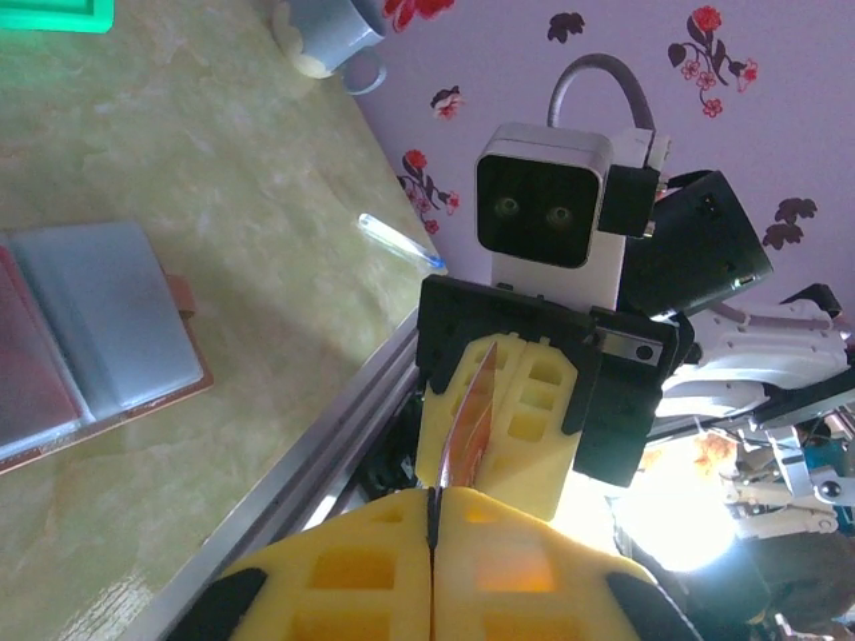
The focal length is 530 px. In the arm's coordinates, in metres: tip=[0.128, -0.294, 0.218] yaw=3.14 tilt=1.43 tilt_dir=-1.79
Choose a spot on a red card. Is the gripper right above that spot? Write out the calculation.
Red card: at (469, 428)
Going straight down, the gripper lands: left of the image
Offset right in the image ≈ 0.035 m
Offset up in the image ≈ 0.036 m
Image right, in the arm's axes = (cos(yaw), sin(yaw)) = (cos(3.14), sin(3.14)) = (-1.000, 0.002)
Image up, in the arm's axes = (-sin(yaw), cos(yaw)) = (-0.002, -1.000)
Move = offset right * image right + offset up * image up = 0.035 * (-1.000, 0.002) + 0.036 * (-0.002, -1.000) = (-0.035, -0.036) m
Target = tip + move = (0.128, -0.294) + (-0.035, -0.036) = (0.093, -0.330) m
Length of the move = sqrt((-0.035)^2 + (-0.036)^2) = 0.050 m
Lined up (within 0.02 m)? 0.050 >= 0.02, so no
